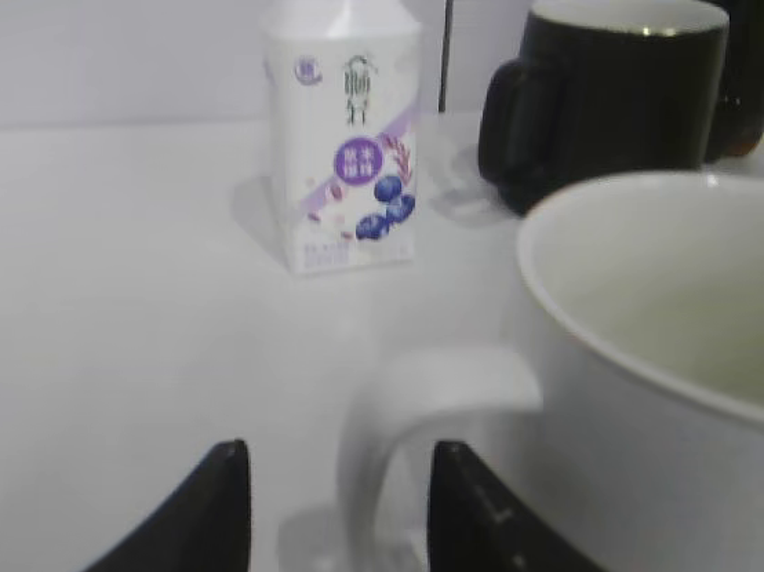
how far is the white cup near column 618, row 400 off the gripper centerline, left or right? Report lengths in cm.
Looks like 4.1cm to the right.
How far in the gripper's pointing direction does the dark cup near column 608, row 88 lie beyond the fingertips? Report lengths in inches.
It's 7.3in.
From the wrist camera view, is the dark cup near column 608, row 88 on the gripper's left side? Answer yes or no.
no
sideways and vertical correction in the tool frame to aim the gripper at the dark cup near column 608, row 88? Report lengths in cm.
Move the gripper 11.0cm to the right and 6.0cm up.
